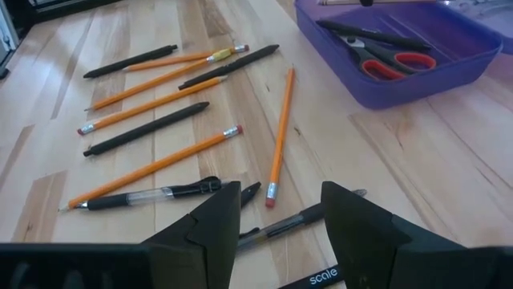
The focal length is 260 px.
the black grip at [115, 201] lateral displacement relative to the gripper	left: 5 inches
jaw tip to the black pen at [266, 51] distance	11 inches
Image up/down needed from the gripper axis for the black grip at [115, 201]	down
end effector tip to the orange pencil at [230, 132] distance	6 inches
the black grip at [115, 201] distance along gripper axis	4 inches
